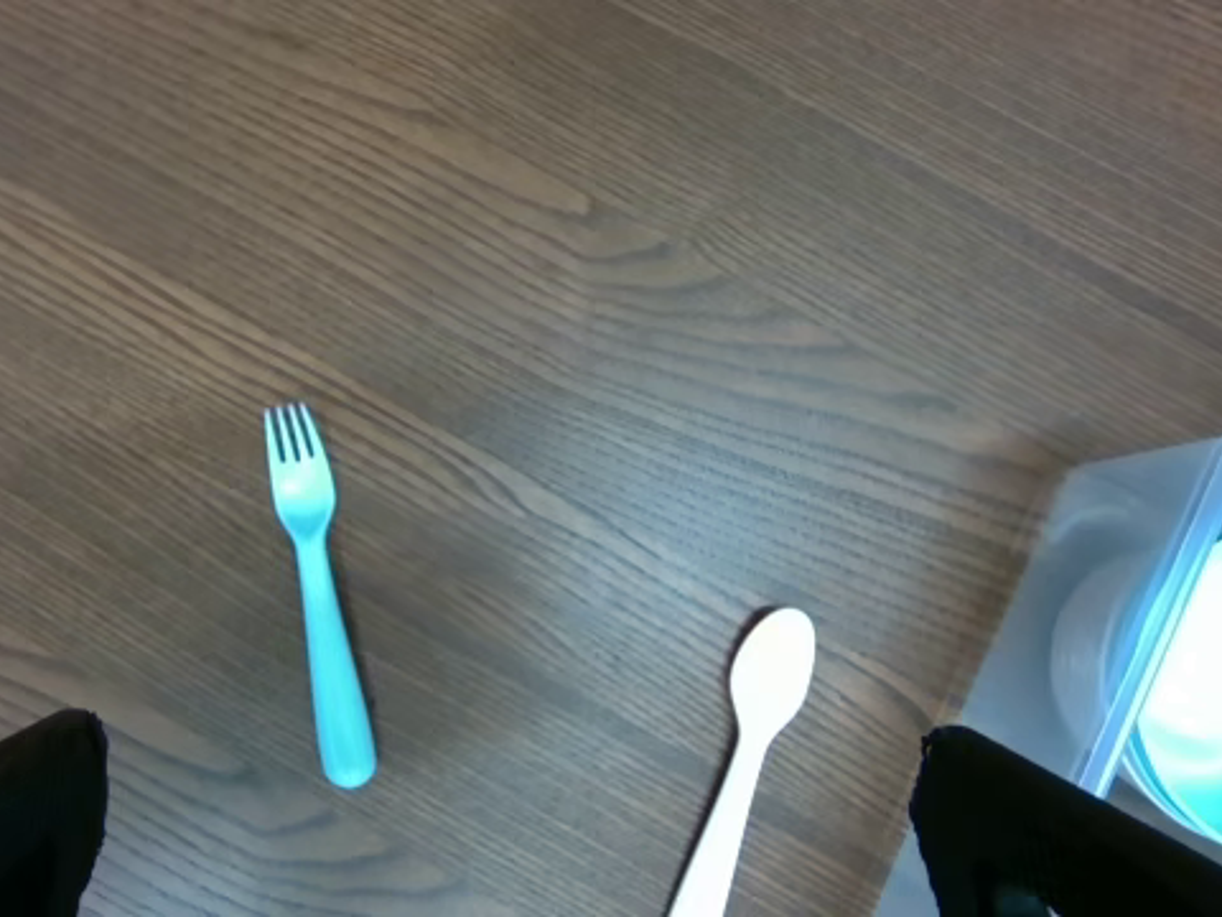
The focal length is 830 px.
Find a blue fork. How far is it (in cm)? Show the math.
Location: (301, 475)
Edge pixels: (290, 405), (349, 787)
Size in the image = √((349 − 290)² + (787 − 405)²) = 387 px
Real size ≈ 15.9 cm
Depth = focal length × real size / size in the image = 830 × 15.9 / 387 = 34.1 cm
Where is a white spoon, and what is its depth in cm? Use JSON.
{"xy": [772, 671], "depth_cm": 34.6}
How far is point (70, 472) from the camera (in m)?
0.35
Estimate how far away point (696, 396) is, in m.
0.36
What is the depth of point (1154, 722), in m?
0.34
